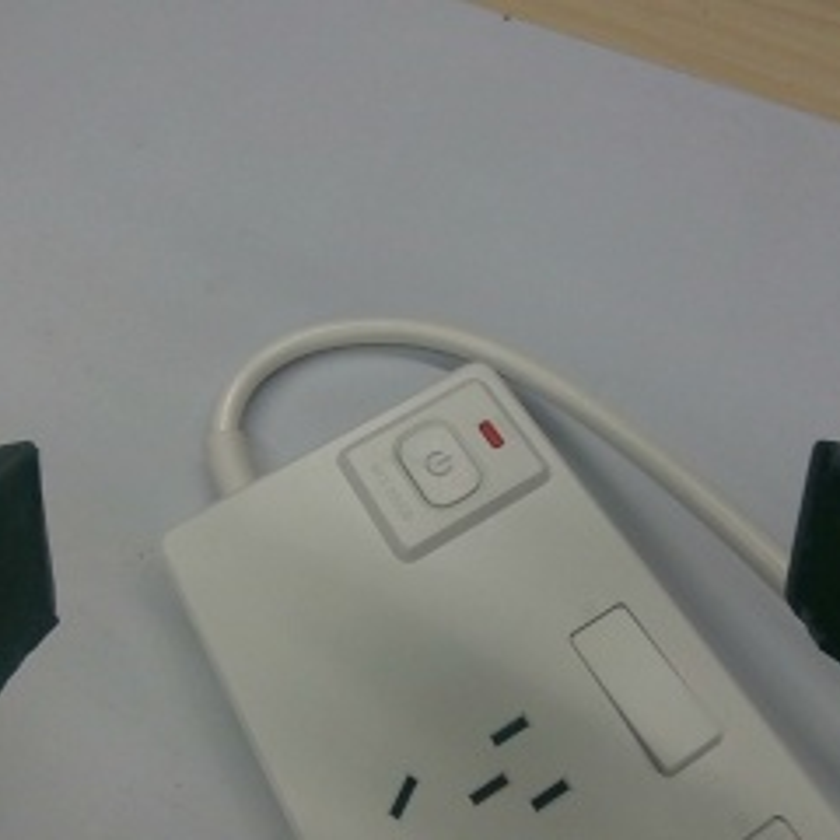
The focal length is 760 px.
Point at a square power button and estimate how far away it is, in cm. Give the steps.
Location: (442, 467)
Endpoints: (371, 510), (515, 423)
Apparent span = √((515 - 371)² + (510 - 423)²) = 168 px
Actual span ≈ 3.7 cm
Depth = focal length · actual span / apparent span = 760 · 3.7 / 168 = 16.7 cm
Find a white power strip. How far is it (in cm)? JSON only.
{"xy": [484, 691], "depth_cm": 14.4}
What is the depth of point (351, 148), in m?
0.240
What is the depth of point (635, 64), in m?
0.249
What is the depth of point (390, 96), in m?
0.249
